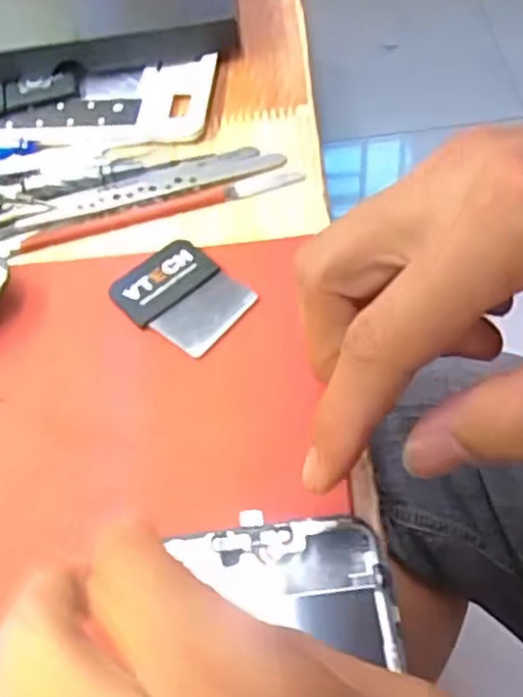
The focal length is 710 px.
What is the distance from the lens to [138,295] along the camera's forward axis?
274 mm

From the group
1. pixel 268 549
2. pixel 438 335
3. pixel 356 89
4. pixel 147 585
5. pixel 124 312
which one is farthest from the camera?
pixel 356 89

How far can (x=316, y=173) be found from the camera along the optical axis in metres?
0.316

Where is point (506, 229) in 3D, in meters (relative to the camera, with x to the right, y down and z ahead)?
(0.055, -0.027, 0.162)

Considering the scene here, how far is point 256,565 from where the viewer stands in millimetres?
213

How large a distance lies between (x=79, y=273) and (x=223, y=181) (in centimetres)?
7.7

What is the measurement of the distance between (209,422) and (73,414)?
0.049 metres

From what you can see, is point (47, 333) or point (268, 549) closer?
point (268, 549)

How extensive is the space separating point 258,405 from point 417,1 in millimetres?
1384

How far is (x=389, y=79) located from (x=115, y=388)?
1379mm

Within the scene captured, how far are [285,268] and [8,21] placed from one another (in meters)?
0.201

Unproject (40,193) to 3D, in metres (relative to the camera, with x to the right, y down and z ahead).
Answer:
(-0.097, -0.068, 0.308)

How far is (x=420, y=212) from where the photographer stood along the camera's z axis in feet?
0.605

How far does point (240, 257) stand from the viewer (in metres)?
0.286

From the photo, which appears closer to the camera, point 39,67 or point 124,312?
point 124,312

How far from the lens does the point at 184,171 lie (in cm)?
31.8

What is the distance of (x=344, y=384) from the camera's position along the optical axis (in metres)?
0.181

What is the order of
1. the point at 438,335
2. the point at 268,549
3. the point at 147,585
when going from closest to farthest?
the point at 147,585, the point at 438,335, the point at 268,549

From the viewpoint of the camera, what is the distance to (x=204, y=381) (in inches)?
10.01

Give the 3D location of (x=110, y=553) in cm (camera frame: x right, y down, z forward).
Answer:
(-3.1, 4.2, 14.5)

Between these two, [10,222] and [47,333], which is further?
[10,222]

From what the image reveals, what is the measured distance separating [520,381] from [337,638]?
8.8cm

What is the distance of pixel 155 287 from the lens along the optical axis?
0.903 ft
